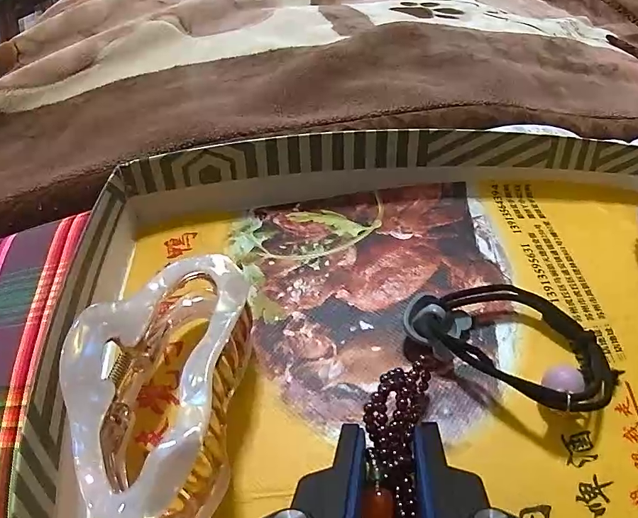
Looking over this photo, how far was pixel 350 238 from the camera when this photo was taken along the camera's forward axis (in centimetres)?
19.2

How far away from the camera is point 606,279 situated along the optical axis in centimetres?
16.9

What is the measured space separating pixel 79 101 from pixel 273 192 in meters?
0.385

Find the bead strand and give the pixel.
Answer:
[400, 401]

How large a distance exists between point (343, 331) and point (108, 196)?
12.3cm

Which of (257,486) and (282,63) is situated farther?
(282,63)

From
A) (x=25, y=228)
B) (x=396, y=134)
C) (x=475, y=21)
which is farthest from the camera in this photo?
(x=475, y=21)

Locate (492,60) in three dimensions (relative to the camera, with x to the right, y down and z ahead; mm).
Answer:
(221, -279, 516)

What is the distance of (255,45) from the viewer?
1.738 feet

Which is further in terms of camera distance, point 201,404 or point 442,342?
point 442,342

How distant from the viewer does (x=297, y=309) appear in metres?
0.166

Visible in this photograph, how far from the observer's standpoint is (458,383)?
138 mm

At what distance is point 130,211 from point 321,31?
47.3 cm

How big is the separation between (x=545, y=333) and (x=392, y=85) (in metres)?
0.341

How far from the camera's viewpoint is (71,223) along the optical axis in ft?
0.731

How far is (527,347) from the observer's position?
14.6 centimetres

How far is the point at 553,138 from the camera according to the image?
0.652 ft

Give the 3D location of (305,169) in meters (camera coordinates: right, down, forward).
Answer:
(-0.007, -0.043, 0.207)
